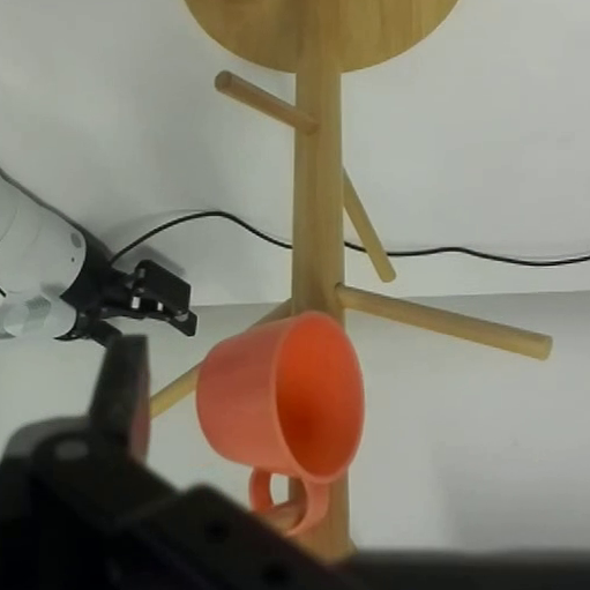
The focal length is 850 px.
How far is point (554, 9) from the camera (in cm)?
50.8
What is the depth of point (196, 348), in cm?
87.5
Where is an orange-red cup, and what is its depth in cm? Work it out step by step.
Pixel: (264, 403)
Edges: (252, 329), (328, 505)
Size in the image = √((328 - 252)² + (505 - 329)²) = 192 px
True size ≈ 6.9 cm
Distance = focal length × true size / size in the image = 850 × 6.9 / 192 = 30.5 cm
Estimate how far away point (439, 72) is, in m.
0.560
